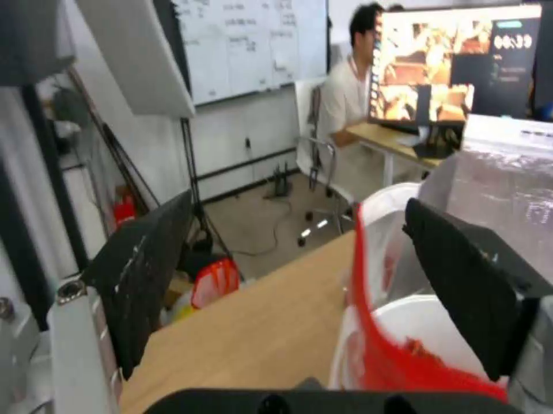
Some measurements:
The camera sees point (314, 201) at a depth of 118 inches.
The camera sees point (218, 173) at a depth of 116 inches.
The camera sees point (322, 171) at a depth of 83 inches.
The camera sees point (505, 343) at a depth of 3 inches.
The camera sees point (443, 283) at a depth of 4 inches.
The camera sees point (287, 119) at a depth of 127 inches.
